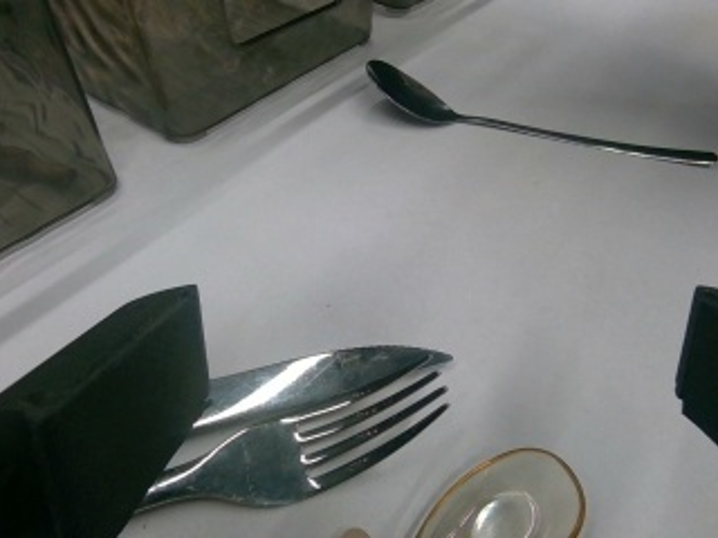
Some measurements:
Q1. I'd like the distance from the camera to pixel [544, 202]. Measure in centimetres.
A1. It's roughly 21.0 cm from the lens.

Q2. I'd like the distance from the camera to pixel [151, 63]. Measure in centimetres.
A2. It's roughly 19.5 cm from the lens.

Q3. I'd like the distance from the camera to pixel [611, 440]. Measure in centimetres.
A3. It's roughly 14.0 cm from the lens.

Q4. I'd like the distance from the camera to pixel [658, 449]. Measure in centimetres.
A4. It's roughly 13.8 cm from the lens.

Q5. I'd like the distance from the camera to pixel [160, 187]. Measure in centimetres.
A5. It's roughly 20.4 cm from the lens.

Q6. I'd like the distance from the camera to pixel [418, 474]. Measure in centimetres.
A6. It's roughly 13.2 cm from the lens.

